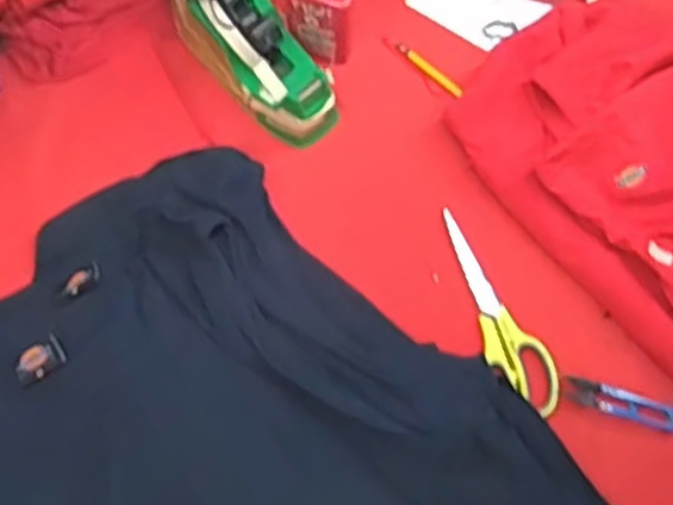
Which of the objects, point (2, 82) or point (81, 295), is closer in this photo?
point (81, 295)

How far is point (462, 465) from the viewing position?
0.645 m

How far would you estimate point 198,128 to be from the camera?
0.774 meters

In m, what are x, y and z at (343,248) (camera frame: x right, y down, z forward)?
(0.006, -0.004, 0.743)

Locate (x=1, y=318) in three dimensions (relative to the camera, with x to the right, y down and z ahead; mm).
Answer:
(-269, 53, 682)

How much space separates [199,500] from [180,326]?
13.6 centimetres

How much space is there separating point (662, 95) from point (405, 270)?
0.272 m

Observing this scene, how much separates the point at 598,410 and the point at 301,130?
0.345m

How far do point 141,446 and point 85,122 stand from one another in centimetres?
30.2

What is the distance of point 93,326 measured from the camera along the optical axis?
2.242 ft

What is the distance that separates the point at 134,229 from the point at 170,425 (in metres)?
0.167

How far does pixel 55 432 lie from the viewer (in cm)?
65.3

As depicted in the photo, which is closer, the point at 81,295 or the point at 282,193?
the point at 81,295

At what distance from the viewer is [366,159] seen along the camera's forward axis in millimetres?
766

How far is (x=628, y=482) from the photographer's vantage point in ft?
2.213

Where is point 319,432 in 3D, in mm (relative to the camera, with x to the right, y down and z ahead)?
(-13, 141, 656)

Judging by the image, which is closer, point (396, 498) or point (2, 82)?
point (396, 498)

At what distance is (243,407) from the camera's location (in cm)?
66.1

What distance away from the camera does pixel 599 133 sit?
28.31 inches

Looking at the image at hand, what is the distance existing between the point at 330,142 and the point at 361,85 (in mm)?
62

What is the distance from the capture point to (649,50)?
728 mm
